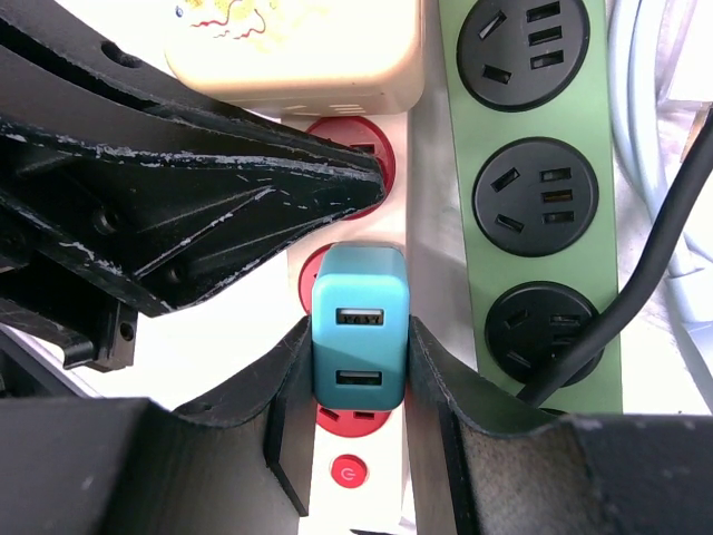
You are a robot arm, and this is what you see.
- Tell me how wide the teal USB charger plug is.
[A] 16 mm [B] 27 mm
- B
- The green power strip @ x=535, y=167 is how far from the teal USB charger plug @ x=359, y=329?
[A] 28 mm [B] 46 mm [C] 18 mm [D] 74 mm
- D
- Looking at this picture, how long is the teal USB charger plug?
[A] 183 mm [B] 98 mm [C] 28 mm [D] 52 mm
- D
